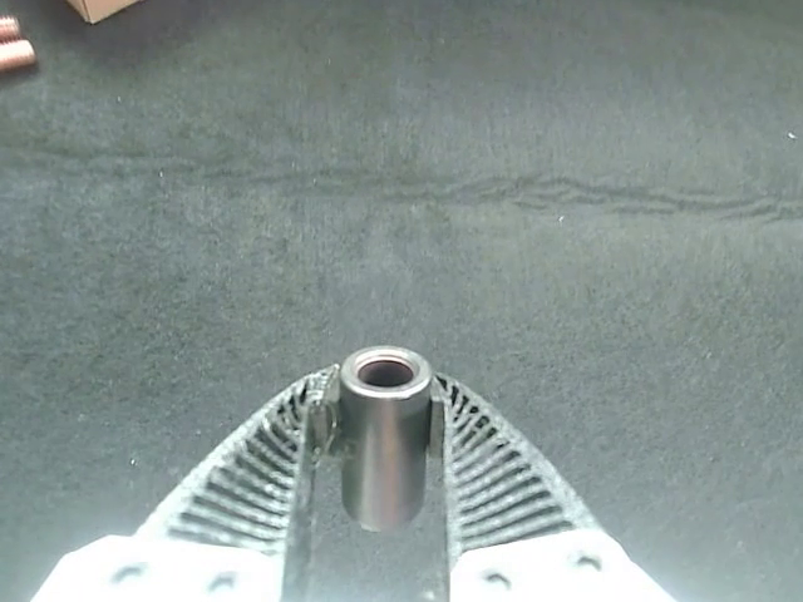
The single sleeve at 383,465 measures 2.1 centimetres across.
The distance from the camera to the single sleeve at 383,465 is 12.4 centimetres.
